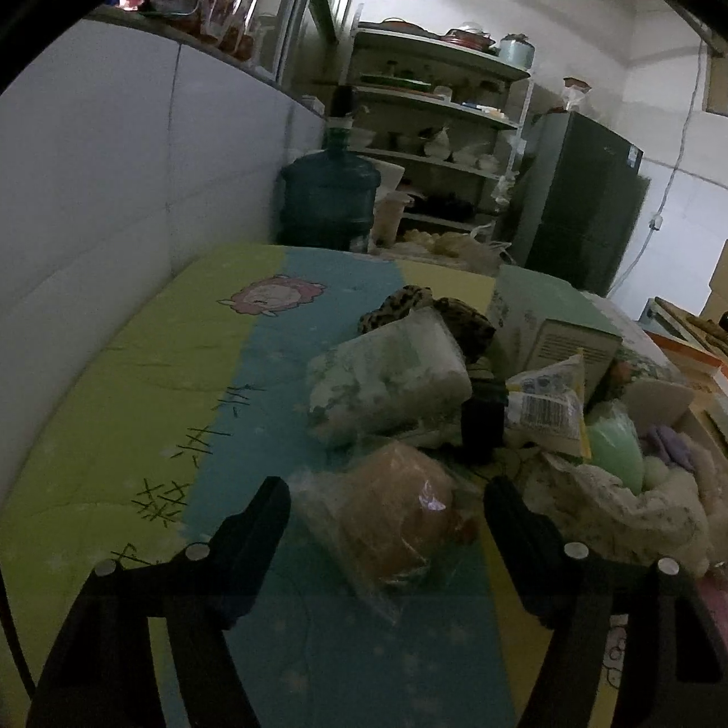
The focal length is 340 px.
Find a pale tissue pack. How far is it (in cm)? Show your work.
Pixel: (402, 372)
Endpoints: (310, 400), (460, 351)
Apparent span = sqrt((460 - 310)^2 + (400 - 351)^2) = 158 px
True span: about 7.4 cm
Depth = focal length * true span / apparent span = 340 * 7.4 / 158 = 15.9 cm
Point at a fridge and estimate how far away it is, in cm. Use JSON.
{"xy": [580, 190], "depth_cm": 145.4}
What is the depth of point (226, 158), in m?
0.379
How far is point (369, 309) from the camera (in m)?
0.282
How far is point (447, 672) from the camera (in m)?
0.093
